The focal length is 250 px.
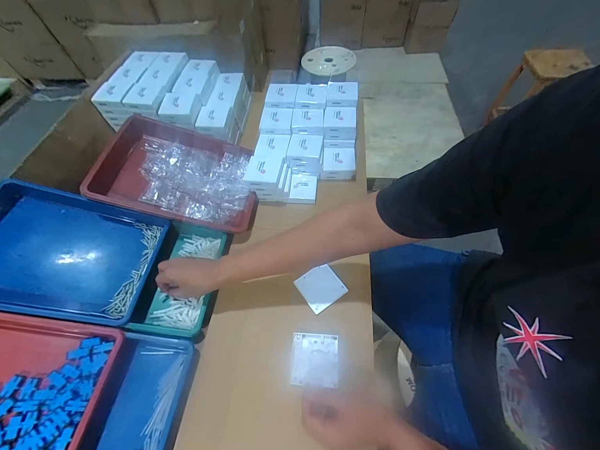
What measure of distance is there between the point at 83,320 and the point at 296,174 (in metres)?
0.544

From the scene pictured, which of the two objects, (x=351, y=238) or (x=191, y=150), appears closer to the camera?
(x=351, y=238)

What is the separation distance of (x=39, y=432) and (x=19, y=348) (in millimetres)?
143

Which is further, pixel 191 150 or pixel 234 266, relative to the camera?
pixel 191 150

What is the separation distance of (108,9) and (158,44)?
0.465m

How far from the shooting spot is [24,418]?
1.276 feet

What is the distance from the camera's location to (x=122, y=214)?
0.573m

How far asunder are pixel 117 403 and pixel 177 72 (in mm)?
786

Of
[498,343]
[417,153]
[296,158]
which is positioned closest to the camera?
[498,343]

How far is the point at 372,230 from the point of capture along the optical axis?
0.385 m

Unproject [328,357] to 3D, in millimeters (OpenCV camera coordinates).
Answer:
(54, 247, 472)

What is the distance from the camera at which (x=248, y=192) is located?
0.657 m

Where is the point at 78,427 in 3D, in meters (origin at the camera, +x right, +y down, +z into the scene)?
(-0.350, 0.319, 0.399)

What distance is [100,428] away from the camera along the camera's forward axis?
412 mm

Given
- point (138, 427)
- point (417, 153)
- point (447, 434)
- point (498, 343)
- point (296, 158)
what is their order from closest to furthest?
1. point (498, 343)
2. point (447, 434)
3. point (138, 427)
4. point (296, 158)
5. point (417, 153)

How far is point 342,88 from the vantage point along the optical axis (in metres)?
0.711

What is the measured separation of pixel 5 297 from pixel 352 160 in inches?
29.91

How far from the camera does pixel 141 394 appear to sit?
451mm

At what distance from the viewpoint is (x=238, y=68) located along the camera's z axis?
1841 millimetres

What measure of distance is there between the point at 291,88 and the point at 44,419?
33.09 inches

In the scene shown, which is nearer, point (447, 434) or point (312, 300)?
point (447, 434)

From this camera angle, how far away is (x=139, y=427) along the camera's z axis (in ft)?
1.415

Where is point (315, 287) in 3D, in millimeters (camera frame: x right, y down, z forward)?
(34, 136, 546)
